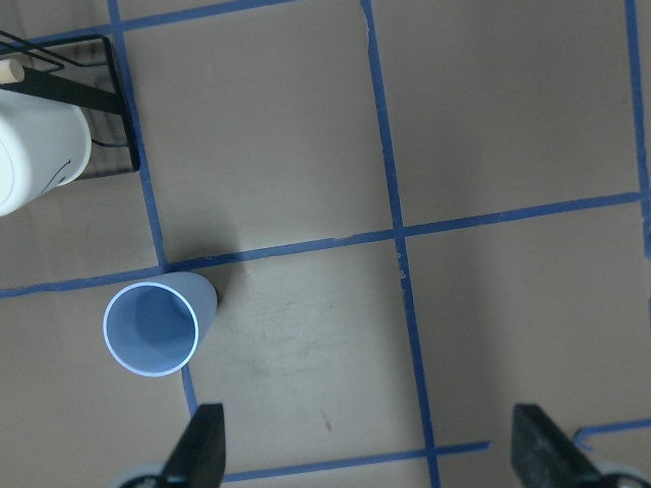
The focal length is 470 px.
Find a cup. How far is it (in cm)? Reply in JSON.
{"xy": [159, 317], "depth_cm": 46.5}
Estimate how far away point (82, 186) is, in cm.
47.1
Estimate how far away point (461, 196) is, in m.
0.462
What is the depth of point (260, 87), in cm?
45.3
